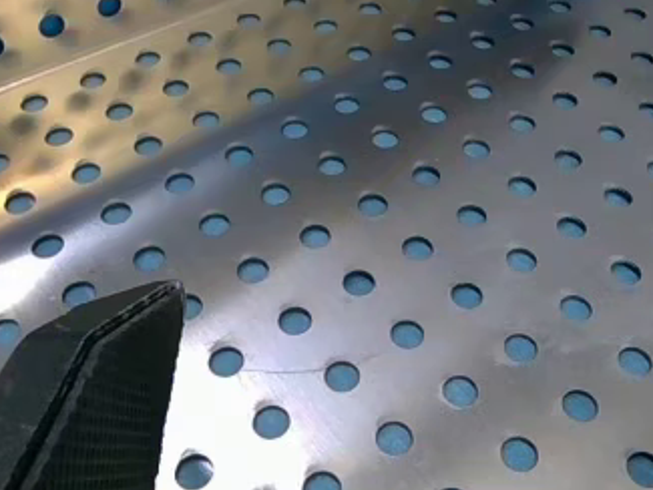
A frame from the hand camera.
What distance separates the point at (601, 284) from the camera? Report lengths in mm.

155 mm

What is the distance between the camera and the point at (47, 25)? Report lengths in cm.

19.2 cm

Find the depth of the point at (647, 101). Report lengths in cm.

19.2 cm

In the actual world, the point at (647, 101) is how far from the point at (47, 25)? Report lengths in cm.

14.7 cm

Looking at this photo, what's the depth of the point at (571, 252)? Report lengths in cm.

16.0 cm

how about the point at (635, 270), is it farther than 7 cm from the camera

Yes

